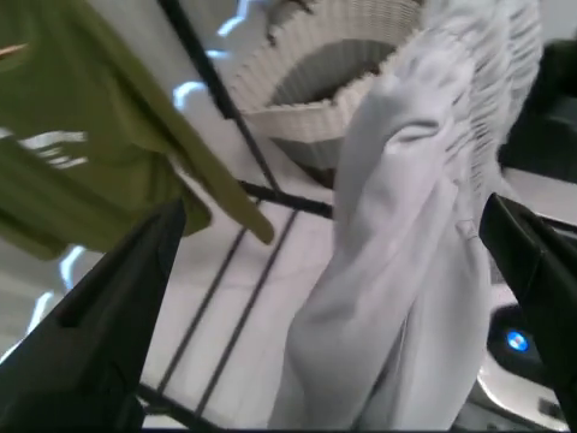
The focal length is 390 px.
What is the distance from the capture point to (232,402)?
1.104 m

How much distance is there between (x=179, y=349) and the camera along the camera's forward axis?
1210mm

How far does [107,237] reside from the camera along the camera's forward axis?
30.77 inches

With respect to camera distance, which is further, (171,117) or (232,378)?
(232,378)

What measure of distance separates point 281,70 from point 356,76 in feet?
0.899

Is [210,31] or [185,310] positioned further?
[210,31]

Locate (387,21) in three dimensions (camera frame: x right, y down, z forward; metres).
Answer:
(0.277, -0.544, 1.077)

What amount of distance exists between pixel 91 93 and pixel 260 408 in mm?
912

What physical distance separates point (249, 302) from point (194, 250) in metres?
0.283

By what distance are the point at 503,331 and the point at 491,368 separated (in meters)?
0.039

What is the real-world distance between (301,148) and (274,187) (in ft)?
0.768

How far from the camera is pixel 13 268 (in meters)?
1.253

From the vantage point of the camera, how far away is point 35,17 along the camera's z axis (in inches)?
16.63

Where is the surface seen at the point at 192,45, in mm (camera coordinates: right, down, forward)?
(-188, -339, 779)

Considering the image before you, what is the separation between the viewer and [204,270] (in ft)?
4.298

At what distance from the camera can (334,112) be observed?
928 mm

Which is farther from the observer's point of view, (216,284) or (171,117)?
(216,284)

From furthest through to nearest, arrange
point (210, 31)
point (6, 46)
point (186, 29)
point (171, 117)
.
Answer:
point (210, 31), point (186, 29), point (171, 117), point (6, 46)

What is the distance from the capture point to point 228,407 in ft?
3.611

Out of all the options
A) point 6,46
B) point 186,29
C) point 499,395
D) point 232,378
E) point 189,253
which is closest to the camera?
point 499,395

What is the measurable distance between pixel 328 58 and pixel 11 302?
4.264ft

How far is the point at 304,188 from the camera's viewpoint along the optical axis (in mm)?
1355

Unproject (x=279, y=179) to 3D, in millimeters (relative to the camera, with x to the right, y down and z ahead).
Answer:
(-30, -129, 1393)
